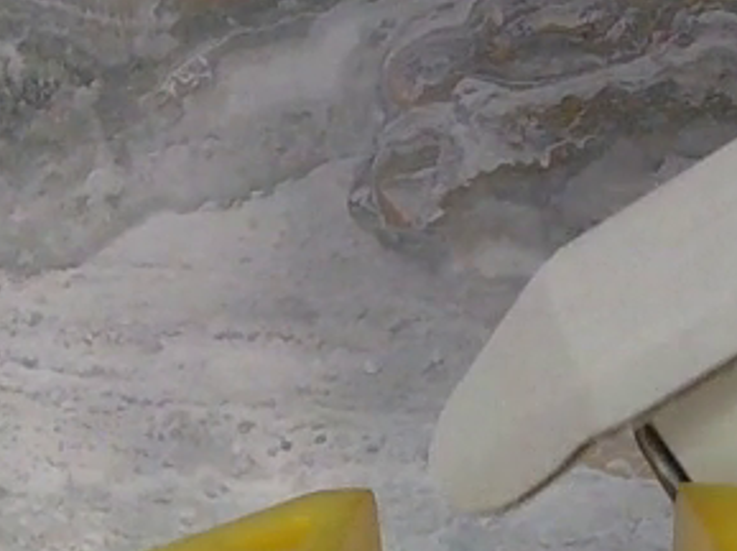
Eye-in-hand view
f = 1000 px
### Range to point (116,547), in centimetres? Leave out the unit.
25.5

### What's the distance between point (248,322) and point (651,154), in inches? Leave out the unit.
3.9

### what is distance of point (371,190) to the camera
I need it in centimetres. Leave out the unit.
22.7

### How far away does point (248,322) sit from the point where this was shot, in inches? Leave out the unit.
9.4

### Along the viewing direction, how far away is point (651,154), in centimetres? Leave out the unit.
21.4

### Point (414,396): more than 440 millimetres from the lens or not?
No

